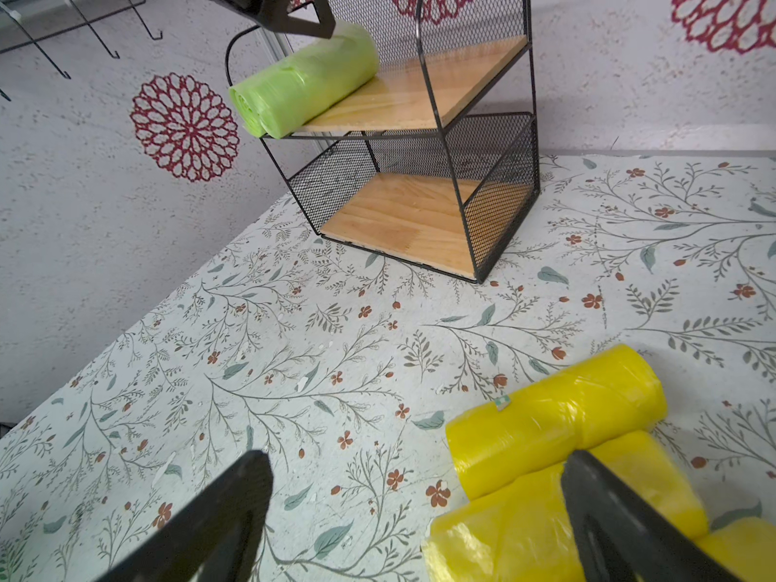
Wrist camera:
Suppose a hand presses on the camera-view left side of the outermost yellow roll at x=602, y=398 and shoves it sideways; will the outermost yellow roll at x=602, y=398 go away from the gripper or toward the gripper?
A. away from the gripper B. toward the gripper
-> A
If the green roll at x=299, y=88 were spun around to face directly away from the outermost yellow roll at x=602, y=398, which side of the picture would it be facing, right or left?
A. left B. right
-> A
